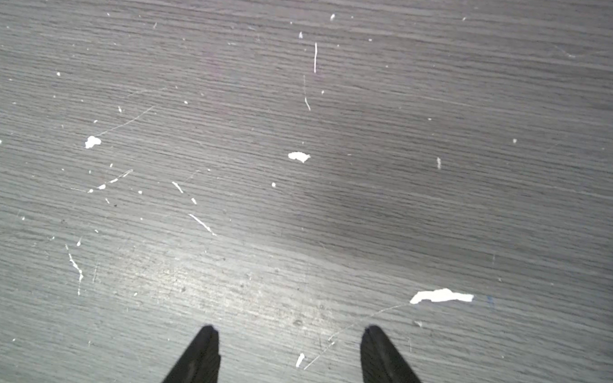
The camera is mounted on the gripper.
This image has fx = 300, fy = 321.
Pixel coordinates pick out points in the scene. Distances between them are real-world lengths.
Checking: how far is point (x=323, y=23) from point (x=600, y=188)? 17.8 centimeters.
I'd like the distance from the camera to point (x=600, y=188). 17.3 centimeters.
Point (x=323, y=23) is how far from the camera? 17.7 centimeters.
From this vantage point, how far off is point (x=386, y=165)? 18.0 centimeters.
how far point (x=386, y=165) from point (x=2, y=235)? 25.9 centimeters.
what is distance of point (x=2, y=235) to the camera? 20.0 centimeters.
